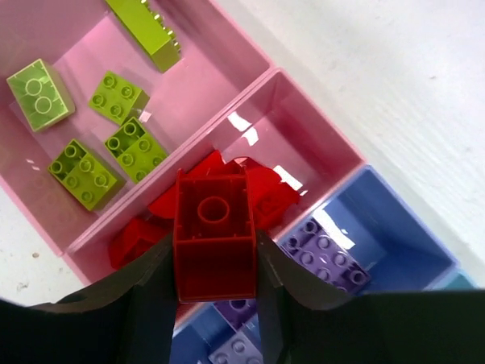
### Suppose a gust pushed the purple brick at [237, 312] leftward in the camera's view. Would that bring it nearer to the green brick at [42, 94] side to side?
yes

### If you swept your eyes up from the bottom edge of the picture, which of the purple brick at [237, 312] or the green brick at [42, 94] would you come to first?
the purple brick

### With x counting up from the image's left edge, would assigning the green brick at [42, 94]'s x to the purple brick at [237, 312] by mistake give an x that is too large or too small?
too small

